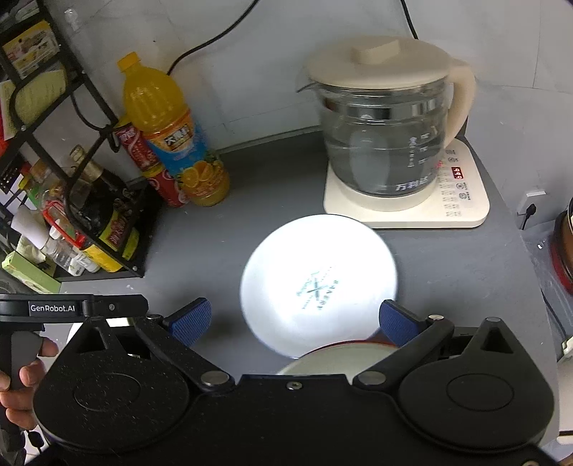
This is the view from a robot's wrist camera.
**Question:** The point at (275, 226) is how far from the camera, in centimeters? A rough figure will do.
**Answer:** 38 centimeters.

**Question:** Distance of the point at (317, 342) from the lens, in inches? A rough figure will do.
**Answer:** 10 inches.

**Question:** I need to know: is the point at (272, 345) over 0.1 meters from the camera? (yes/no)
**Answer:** Yes.

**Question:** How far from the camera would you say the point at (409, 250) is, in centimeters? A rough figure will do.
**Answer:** 30 centimeters.

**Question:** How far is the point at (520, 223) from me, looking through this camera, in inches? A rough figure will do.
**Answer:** 23 inches.

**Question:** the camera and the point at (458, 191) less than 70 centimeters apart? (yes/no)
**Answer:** Yes.

